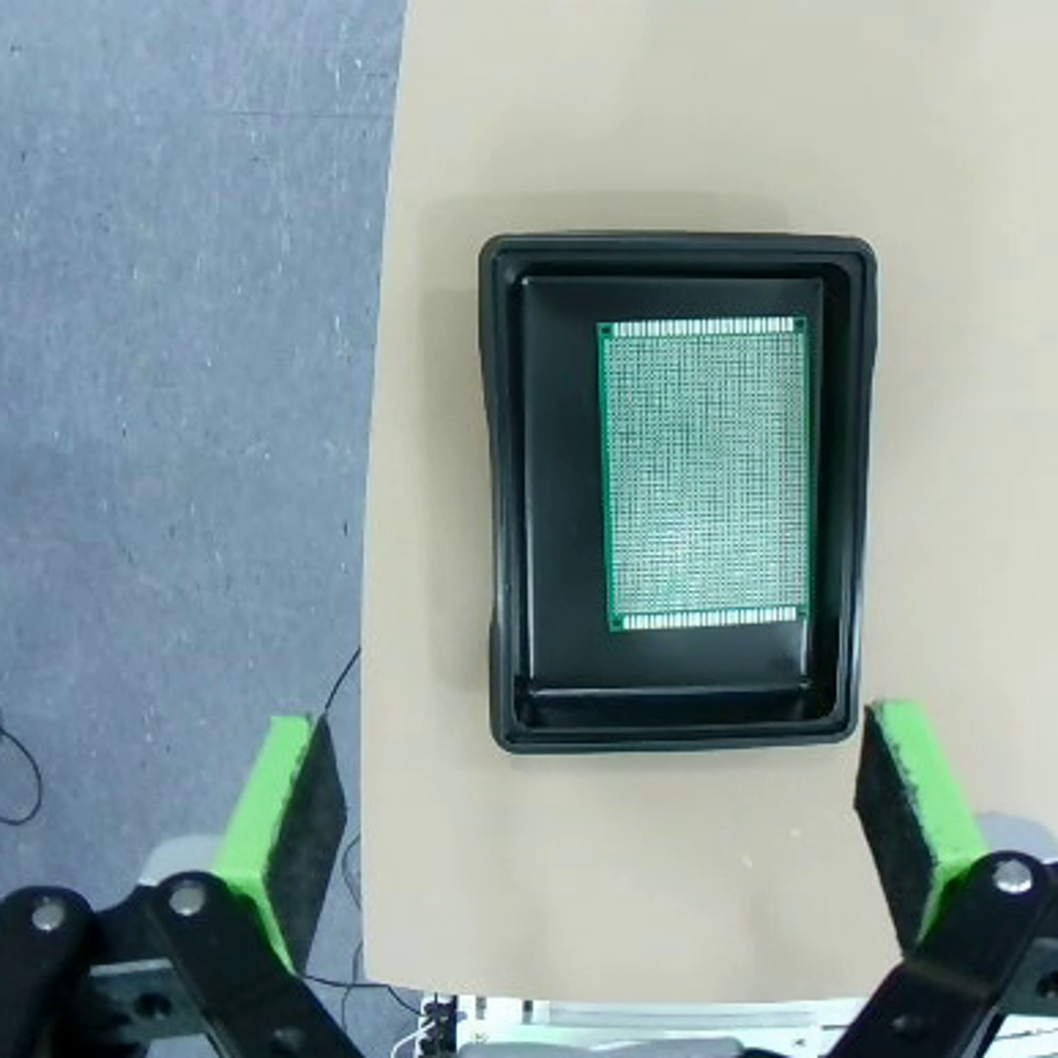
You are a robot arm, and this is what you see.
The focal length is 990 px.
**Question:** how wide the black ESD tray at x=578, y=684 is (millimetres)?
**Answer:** about 132 millimeters

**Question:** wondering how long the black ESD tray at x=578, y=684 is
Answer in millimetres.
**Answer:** about 188 millimeters

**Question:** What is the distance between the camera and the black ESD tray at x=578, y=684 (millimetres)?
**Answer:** about 381 millimeters

